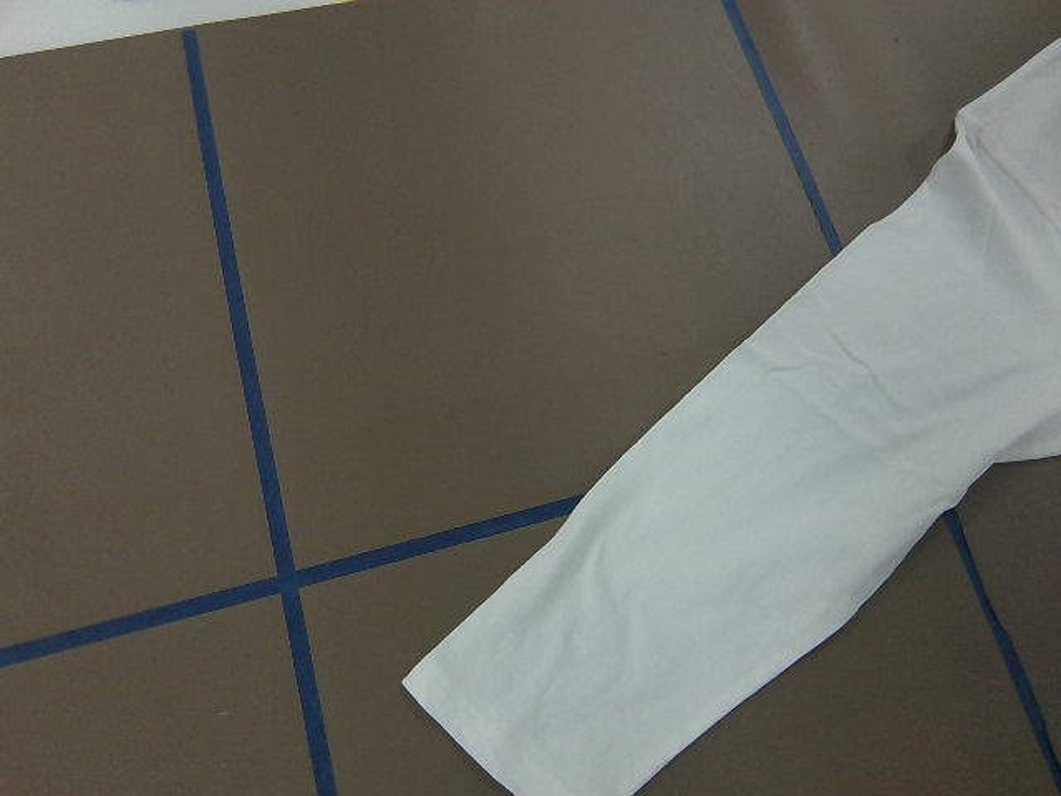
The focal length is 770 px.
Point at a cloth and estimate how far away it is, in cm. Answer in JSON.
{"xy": [741, 531], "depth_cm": 46.8}
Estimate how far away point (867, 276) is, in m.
0.529
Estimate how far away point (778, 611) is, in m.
0.455
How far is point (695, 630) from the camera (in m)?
0.448
